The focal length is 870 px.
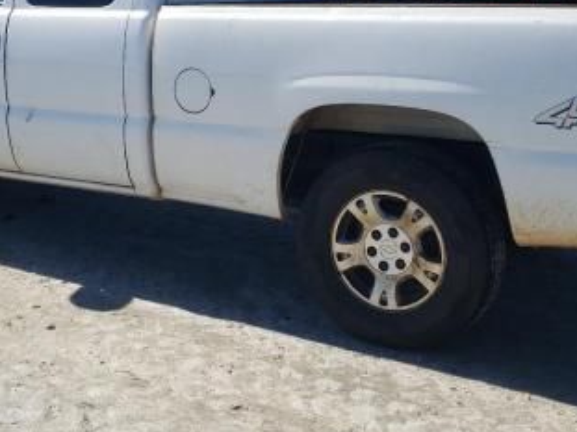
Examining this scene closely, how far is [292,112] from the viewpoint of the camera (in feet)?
12.5

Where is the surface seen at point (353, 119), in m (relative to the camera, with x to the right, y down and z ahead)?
(0.29, -0.43, 3.85)

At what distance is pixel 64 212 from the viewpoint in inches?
232

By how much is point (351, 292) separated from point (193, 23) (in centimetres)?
143

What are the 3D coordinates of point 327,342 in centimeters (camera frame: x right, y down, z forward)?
(18, 57, 408)

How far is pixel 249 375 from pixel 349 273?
2.11 ft

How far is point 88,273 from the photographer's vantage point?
482 cm

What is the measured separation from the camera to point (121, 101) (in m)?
4.22

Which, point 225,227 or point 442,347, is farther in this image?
point 225,227

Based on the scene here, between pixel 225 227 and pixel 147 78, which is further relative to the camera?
pixel 225 227

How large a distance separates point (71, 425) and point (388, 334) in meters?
1.42

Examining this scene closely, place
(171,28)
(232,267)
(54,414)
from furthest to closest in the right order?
1. (232,267)
2. (171,28)
3. (54,414)

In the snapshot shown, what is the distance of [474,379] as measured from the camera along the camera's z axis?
3.77 m

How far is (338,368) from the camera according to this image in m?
3.83

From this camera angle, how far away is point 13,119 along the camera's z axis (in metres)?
4.59

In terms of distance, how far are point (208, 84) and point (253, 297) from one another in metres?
1.20

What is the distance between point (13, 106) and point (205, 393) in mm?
1981

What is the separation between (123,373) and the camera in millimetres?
3724

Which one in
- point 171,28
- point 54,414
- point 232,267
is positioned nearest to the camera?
point 54,414

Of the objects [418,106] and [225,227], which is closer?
[418,106]

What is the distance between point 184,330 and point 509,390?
58.1 inches

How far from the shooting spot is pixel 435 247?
149 inches

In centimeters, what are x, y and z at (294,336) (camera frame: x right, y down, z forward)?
(2, 55, 413)
